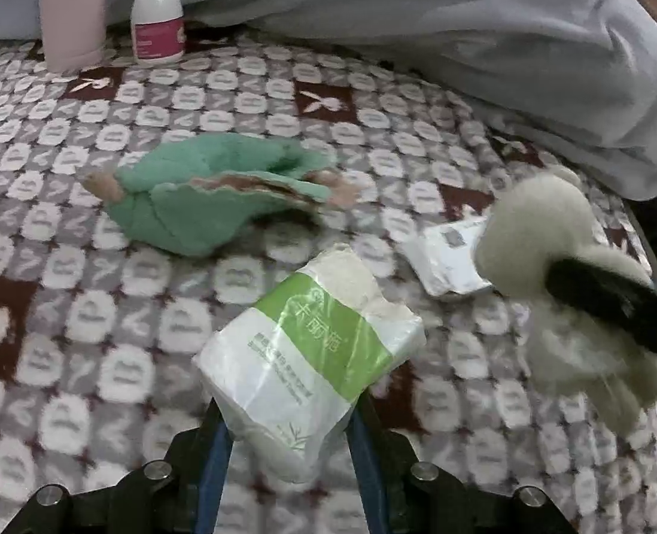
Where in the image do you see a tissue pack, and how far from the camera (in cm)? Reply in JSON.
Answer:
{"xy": [313, 343], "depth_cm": 11.0}

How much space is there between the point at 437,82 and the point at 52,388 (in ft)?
1.329

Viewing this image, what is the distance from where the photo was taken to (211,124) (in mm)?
247

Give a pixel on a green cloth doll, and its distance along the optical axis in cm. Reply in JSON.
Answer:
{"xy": [212, 197], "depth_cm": 15.7}

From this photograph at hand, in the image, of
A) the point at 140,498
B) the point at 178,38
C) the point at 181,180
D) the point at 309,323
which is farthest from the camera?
the point at 178,38

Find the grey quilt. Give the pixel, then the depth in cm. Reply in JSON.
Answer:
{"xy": [415, 14], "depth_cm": 24.4}

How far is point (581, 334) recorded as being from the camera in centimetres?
11.8

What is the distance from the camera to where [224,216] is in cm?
16.7

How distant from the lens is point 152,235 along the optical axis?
167mm

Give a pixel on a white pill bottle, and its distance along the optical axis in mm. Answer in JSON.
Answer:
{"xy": [158, 11], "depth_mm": 244}

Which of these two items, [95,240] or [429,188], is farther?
[429,188]

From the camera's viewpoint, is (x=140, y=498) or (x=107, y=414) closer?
(x=140, y=498)

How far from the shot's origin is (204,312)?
0.544 ft

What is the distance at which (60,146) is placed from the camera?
200mm

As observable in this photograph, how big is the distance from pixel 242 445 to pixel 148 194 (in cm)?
11.9

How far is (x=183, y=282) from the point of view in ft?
0.566

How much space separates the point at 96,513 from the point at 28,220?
0.617 feet

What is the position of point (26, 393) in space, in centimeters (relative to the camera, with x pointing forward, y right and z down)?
(11.6, -13.4, 5.2)

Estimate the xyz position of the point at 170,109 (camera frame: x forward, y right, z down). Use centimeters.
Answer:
(24.6, -11.6, -12.5)

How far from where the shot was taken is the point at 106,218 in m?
0.182

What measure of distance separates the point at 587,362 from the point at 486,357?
75 mm
